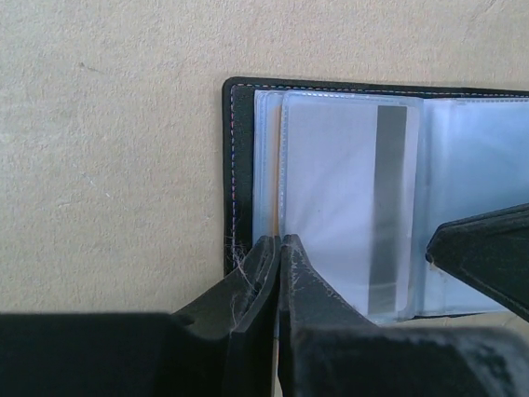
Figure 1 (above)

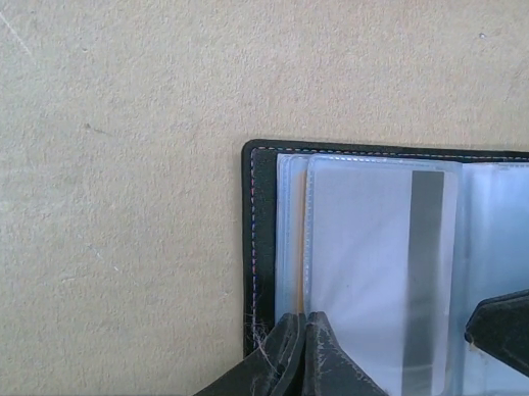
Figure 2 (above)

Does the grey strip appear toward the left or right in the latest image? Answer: Right
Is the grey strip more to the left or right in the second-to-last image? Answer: Right
